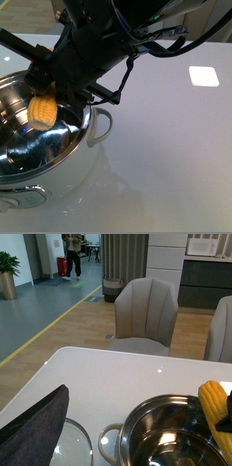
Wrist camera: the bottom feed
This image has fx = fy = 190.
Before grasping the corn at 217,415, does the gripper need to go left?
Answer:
Nope.
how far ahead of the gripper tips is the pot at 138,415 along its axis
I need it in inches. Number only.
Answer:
6.9
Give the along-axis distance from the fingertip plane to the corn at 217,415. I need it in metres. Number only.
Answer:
0.129
